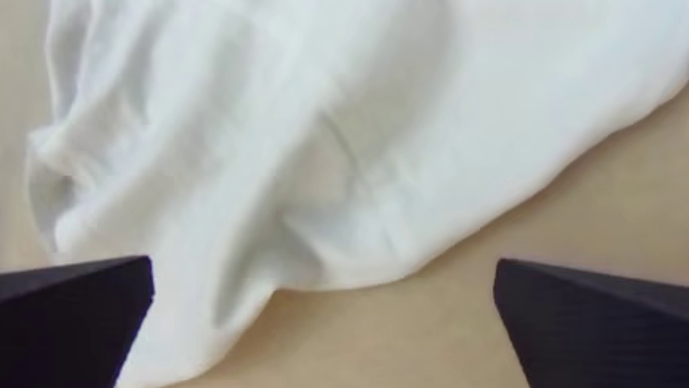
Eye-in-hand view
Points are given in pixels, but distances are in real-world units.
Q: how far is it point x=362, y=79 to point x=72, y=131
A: 13.0 centimeters.
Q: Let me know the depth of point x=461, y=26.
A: 17.8 centimeters.
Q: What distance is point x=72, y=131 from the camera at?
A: 22.0 centimeters.
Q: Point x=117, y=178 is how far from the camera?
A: 23.0 centimeters.
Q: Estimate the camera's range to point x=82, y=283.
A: 7.9 centimeters.
